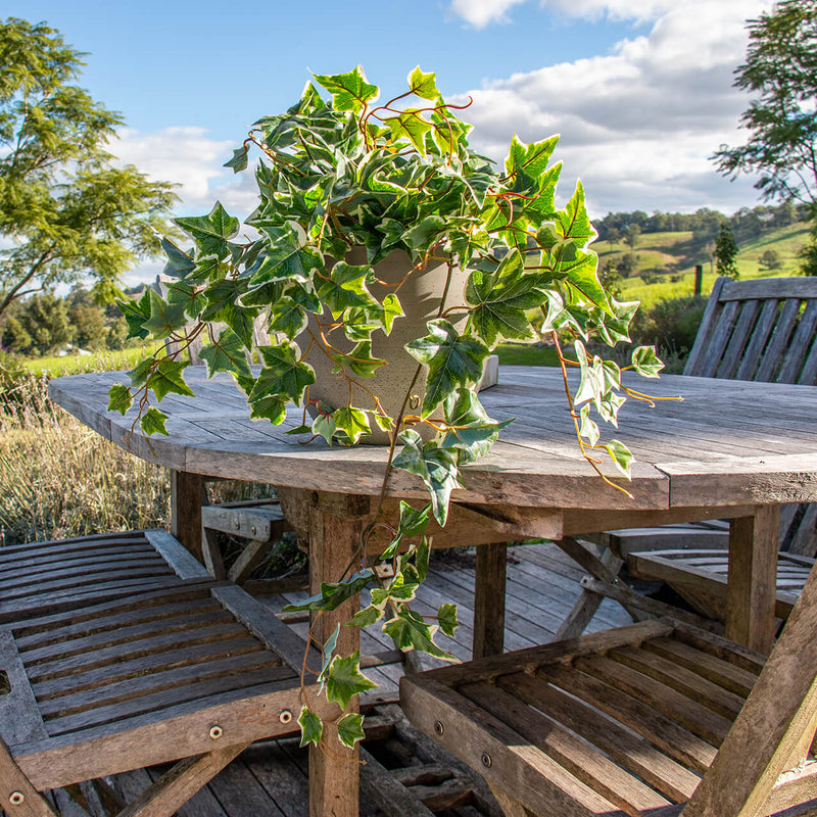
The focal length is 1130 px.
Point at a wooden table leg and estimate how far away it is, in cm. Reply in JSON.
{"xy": [753, 578], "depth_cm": 186.8}
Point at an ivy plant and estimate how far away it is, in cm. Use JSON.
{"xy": [315, 276], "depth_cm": 121.8}
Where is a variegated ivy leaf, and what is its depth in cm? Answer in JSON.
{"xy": [446, 361], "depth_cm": 114.8}
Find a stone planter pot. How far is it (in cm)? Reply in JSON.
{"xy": [388, 345], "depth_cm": 133.1}
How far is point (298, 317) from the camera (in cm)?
119.4
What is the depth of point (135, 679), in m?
1.56
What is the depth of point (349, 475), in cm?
124.9
